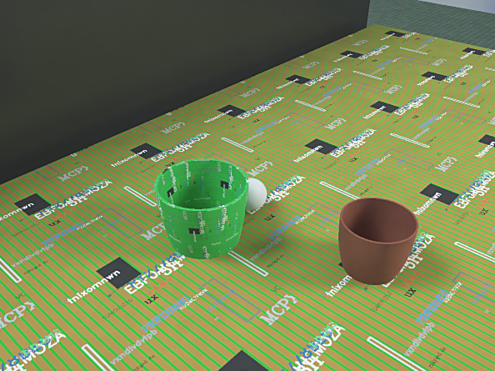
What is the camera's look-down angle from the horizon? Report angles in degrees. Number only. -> 34
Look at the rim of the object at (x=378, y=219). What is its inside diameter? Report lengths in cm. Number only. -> 8
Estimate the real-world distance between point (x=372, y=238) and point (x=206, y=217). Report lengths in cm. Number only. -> 20
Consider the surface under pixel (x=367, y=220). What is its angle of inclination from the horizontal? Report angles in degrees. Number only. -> 84
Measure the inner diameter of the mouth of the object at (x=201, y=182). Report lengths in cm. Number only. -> 10
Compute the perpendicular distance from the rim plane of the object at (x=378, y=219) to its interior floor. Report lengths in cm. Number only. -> 6
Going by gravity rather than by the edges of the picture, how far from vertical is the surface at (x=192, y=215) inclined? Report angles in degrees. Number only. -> 3
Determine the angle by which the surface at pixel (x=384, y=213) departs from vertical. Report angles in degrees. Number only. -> 3
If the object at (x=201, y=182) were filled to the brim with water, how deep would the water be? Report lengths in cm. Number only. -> 7
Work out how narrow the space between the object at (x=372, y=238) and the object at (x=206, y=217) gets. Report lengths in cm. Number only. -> 11
